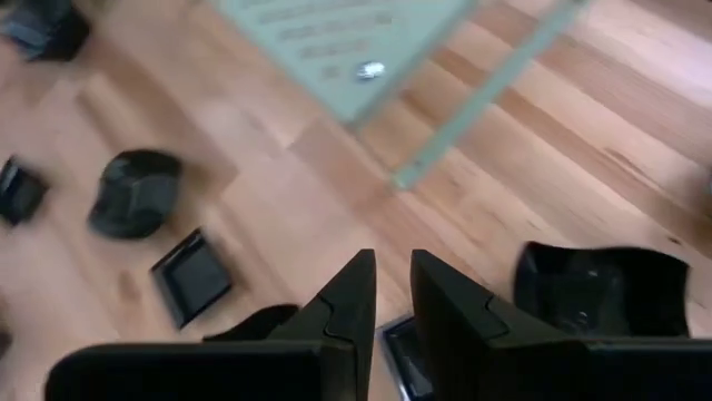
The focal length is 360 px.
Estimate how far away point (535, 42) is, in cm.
27.3
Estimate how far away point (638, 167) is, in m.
0.24
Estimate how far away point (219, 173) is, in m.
0.33
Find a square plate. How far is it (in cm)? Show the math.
Pixel: (191, 274)
Edge pixels: (164, 298), (217, 257)
Size in the image = sqrt((217 - 164)^2 + (298 - 257)^2) = 67 px
True size ≈ 5.9 cm
Distance = focal length * true size / size in the image = 360 * 5.9 / 67 = 31.7 cm
